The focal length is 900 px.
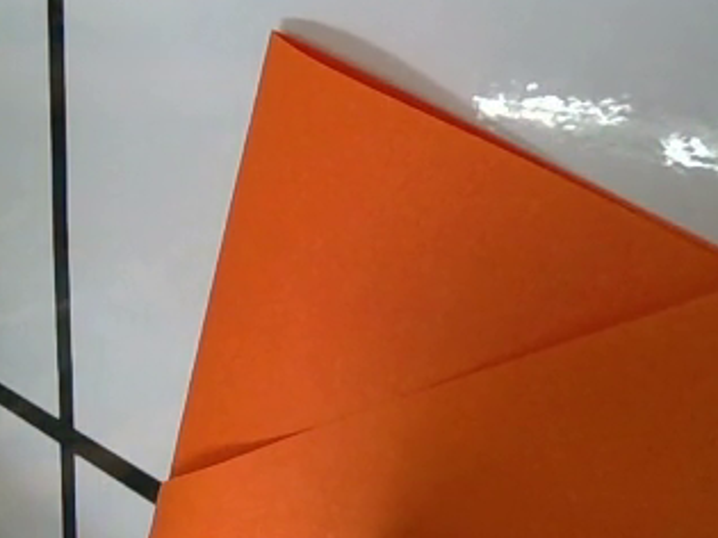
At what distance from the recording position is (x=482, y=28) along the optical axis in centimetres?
7.6

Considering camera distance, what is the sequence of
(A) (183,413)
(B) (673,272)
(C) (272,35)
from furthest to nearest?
1. (A) (183,413)
2. (C) (272,35)
3. (B) (673,272)

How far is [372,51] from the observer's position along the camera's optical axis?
8.4 centimetres

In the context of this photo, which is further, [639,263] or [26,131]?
[26,131]

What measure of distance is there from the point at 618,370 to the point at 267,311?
0.041m

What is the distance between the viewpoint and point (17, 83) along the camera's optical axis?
0.128 meters

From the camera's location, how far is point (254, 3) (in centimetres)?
9.4

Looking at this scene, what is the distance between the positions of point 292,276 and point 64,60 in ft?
0.159

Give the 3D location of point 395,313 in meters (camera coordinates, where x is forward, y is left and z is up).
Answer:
(0.086, -0.003, -0.004)

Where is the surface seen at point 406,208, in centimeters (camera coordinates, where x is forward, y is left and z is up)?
(8.4, -0.4, 0.6)

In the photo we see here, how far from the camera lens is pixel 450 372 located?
0.083m

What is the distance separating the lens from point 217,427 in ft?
0.350

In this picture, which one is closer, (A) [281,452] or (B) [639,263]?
(B) [639,263]

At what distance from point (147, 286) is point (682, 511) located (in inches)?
2.78

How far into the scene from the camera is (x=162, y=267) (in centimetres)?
11.1

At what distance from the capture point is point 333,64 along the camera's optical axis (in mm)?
88

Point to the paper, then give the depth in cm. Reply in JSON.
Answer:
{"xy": [545, 390], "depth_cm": 7.6}
